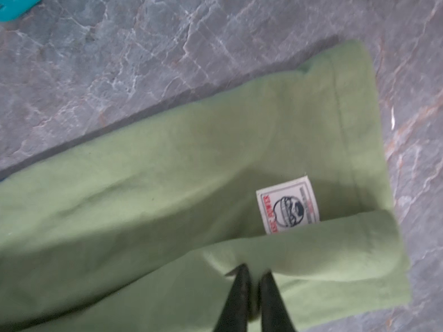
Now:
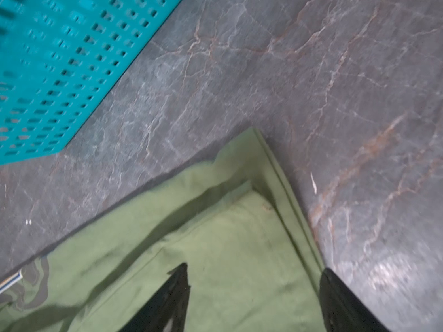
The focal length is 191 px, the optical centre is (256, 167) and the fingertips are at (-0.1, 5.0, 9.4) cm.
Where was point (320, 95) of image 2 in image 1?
[419, 23]
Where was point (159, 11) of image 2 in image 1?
out of view
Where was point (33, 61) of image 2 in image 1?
out of view
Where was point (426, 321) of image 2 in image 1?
out of view
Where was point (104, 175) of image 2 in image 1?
[103, 75]
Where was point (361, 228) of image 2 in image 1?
[426, 166]
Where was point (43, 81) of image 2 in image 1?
out of view
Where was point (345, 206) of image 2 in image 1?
[417, 144]
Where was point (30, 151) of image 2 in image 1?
out of view
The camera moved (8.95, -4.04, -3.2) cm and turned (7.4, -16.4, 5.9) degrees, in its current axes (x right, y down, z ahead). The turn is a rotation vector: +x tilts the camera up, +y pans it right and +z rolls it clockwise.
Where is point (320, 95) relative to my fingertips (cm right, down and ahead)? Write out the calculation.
Same point in image 1: (419, 23)
Lens distortion: small
Corrected for the turn = (419, 23) rotated by (-7.4, 16.4, -5.9) degrees = (497, -3)
Parallax in x = 497 - 320 = 177 px
Pixels from centre = 497 - 256 = 241 px
Depth = (focal length * move right - pixels from centre * move ahead) / parallax = (191 * 8.95 - 241 * (-3.2)) / 177 = (1709.45 - (-771.2)) / 177 = 2480.65 / 177 = 14.0 cm
Right of the camera ~ 4.7 cm
Down from the camera ~ -5.0 cm
From the fingertips = (right, down, depth) - fingertips = (4.7, -5.0, 14.0) - (-0.1, 5.0, 9.4) = (4.8, -10.0, 4.6) cm
Between the fingers? no
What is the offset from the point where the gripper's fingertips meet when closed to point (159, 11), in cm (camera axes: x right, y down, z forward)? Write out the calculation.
Same point in image 1: out of view, so can't triangulate
Depth ~ 15.8 cm
Right of the camera ~ -8.0 cm
Down from the camera ~ -12.1 cm
From the fingertips = (right, down, depth) - fingertips = (-8.0, -12.1, 15.8) - (-0.1, 5.0, 9.4) = (-7.9, -17.1, 6.4) cm
Between the fingers? no
